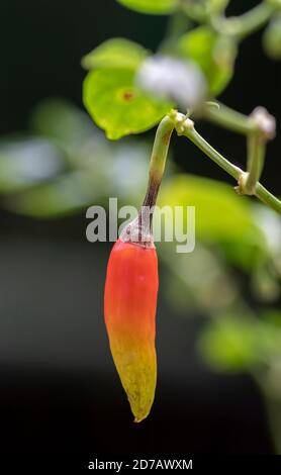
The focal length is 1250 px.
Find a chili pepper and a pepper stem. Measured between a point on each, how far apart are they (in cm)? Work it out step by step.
Chili pepper: pixel (137, 293), depth ≈ 23.4 cm
Pepper stem: pixel (159, 160), depth ≈ 23.2 cm
Offset in the image plane ≈ 2.5 cm
Depth offset = 23.4 - 23.2 = 0.2 cm
Straight-line distance = √(offset in the image plane² + depth offset²) = √(2.5² + 0.2²) = 2.5 cm
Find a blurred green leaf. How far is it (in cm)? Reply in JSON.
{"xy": [217, 216], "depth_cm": 34.8}
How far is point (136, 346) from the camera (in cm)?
23.0
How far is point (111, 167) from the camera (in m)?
0.421
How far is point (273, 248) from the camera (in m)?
0.346
